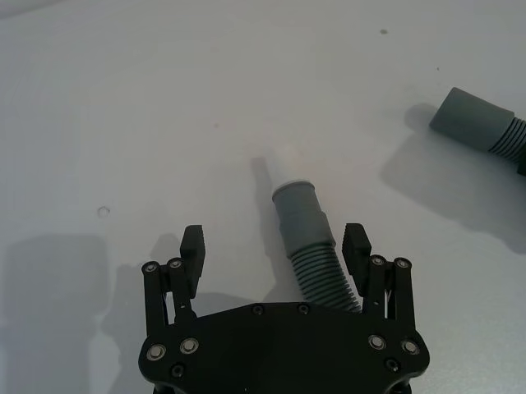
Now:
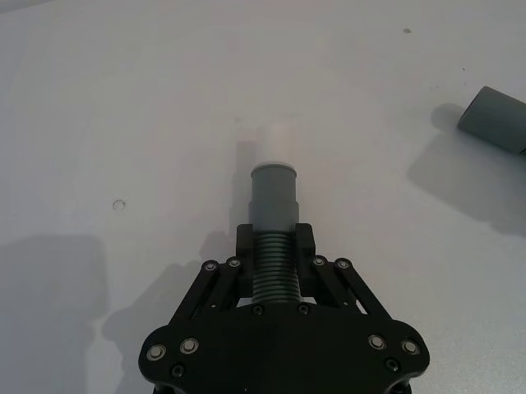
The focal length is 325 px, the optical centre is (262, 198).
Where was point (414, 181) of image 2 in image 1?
[387, 181]
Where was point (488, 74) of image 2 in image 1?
[460, 73]
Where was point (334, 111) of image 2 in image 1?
[312, 115]
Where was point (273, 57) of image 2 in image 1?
[254, 63]
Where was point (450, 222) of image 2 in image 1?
[420, 219]
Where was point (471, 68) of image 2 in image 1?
[444, 68]
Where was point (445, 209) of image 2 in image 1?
[415, 207]
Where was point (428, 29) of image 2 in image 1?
[404, 30]
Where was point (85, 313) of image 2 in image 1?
[84, 315]
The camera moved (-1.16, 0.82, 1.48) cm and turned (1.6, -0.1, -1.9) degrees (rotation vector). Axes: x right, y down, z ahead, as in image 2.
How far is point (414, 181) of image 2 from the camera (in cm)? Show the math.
Match in image 1: (387, 181)
Lens distortion: small
Without the rotation = (387, 181) rotated by (-1.6, 0.1, 1.9) degrees = (388, 194)
Disparity in x = 388 - 414 = -26 px
Pixels from centre = 388 - 262 = 126 px
Depth = (focal length · move right - pixels from centre · move ahead) / disparity = (325 · (-1.16) - 126 · 1.48) / (-26) = (-377 - 186.48) / (-26) = -563.48 / (-26) = 21.7 cm
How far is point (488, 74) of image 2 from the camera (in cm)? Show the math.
Match in image 1: (460, 73)
Lens distortion: small
Without the rotation = (460, 73) rotated by (-1.6, 0.1, 1.9) degrees = (463, 90)
Disparity in x = 463 - 488 = -25 px
Pixels from centre = 463 - 262 = 201 px
Depth = (focal length · move right - pixels from centre · move ahead) / disparity = (325 · (-1.16) - 201 · 1.48) / (-25) = (-377 - 297.48) / (-25) = -674.48 / (-25) = 27.0 cm
